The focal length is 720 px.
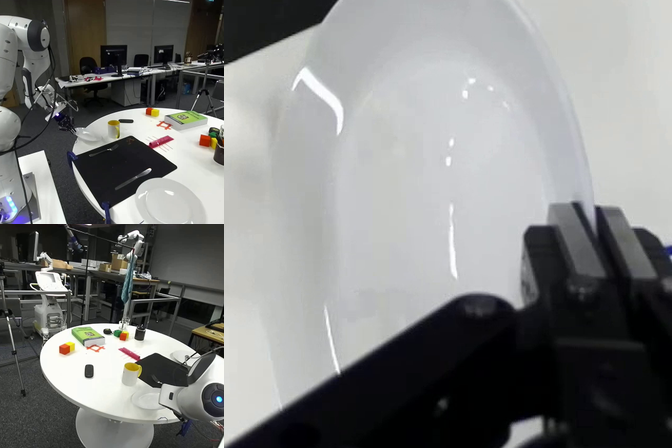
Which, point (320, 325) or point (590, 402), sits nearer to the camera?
point (590, 402)

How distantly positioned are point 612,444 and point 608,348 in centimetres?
2.1

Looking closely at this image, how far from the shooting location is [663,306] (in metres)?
0.124

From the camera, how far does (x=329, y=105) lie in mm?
268

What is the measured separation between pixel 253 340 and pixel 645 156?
0.632ft

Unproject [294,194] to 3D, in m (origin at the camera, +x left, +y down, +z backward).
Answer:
(0.059, -0.012, -0.280)

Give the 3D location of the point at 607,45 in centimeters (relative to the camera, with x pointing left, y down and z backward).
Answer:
(-5.4, -6.1, -24.0)

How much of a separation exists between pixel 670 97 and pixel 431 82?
0.078 metres

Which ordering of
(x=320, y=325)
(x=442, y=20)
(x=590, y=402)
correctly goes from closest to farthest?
(x=590, y=402)
(x=442, y=20)
(x=320, y=325)

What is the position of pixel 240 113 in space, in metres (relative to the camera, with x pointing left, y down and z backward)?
(0.098, -0.053, -0.337)

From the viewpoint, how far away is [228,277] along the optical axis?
1.102ft

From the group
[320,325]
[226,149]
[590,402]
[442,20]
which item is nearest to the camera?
[590,402]

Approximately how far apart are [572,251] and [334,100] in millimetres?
148

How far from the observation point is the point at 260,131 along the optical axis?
12.97 inches

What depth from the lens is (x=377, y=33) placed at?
0.245 meters

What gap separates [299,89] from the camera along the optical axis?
0.269m

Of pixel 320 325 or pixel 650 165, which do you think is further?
pixel 320 325

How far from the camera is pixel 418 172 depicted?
249 millimetres

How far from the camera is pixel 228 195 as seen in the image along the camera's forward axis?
339mm

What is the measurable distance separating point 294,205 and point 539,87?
124 mm

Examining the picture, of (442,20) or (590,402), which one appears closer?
(590,402)

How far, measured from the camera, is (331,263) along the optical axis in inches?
11.02

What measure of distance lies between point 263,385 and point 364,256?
0.094 meters
